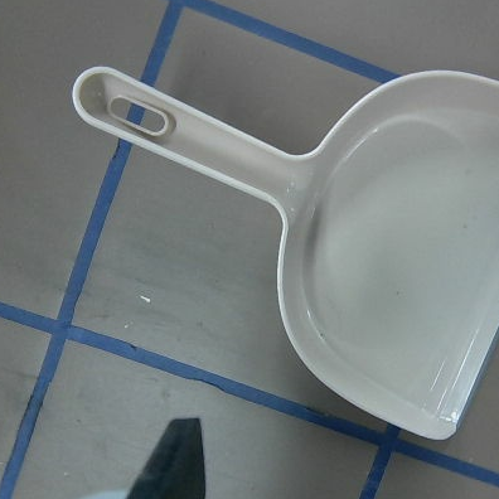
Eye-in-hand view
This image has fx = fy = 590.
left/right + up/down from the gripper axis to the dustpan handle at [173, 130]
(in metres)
0.106 metres left and 0.083 metres up
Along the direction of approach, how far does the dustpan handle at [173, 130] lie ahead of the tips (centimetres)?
about 18.4 centimetres
